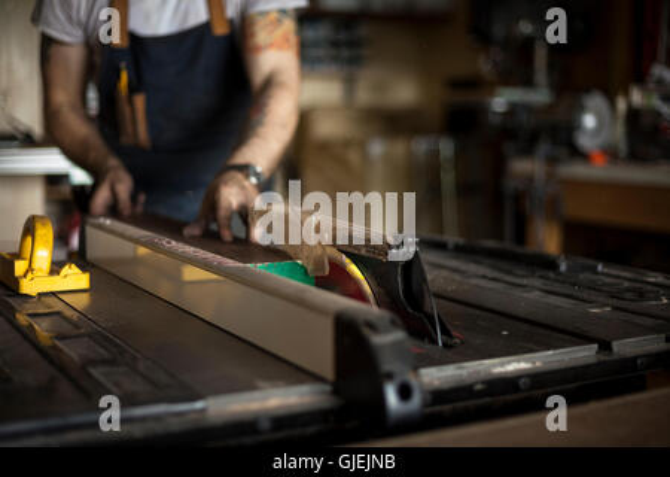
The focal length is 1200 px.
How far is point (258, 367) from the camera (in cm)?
141.5
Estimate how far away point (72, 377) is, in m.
1.371
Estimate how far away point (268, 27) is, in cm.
239.6
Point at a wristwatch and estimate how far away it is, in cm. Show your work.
Position in the image: (247, 172)
Edge pixels: (224, 166), (264, 176)
Size in pixels = √((264 − 224)² + (176 − 166)²) = 41 px
Actual size ≈ 6.8 cm
Depth = focal length × actual size ÷ size in pixels = 1200 × 6.8 ÷ 41 = 199.0 cm
